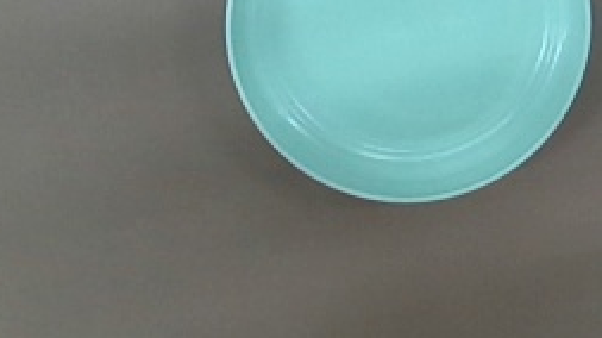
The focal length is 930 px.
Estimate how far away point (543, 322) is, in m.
0.577
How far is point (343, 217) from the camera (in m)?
0.552
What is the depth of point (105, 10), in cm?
51.4
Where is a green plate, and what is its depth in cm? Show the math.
Pixel: (410, 13)
Edge pixels: (227, 24), (588, 24)
Span in pixels = 588 - 227 = 361 px
Real span: about 19.7 cm
Distance = focal length * real span / span in pixels = 930 * 19.7 / 361 = 50.8 cm
